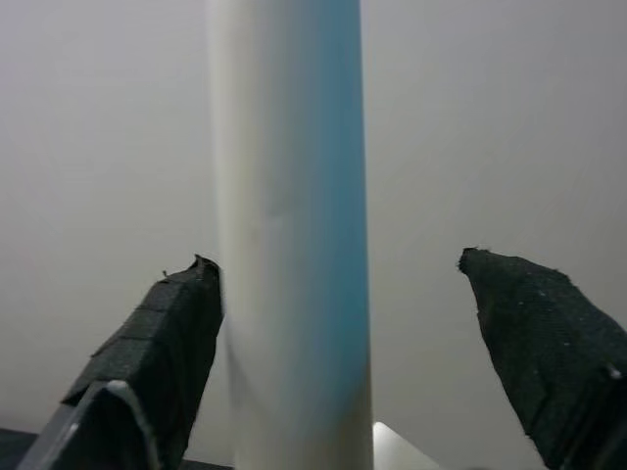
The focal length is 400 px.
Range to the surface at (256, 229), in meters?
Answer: 0.079 meters
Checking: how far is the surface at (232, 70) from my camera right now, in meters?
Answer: 0.072 meters
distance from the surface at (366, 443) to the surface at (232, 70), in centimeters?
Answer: 7.8 centimeters
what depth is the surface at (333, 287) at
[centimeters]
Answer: 8.2 centimeters
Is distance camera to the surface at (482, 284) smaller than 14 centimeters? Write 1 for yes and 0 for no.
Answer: 1
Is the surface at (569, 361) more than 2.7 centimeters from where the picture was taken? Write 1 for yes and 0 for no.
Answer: 1
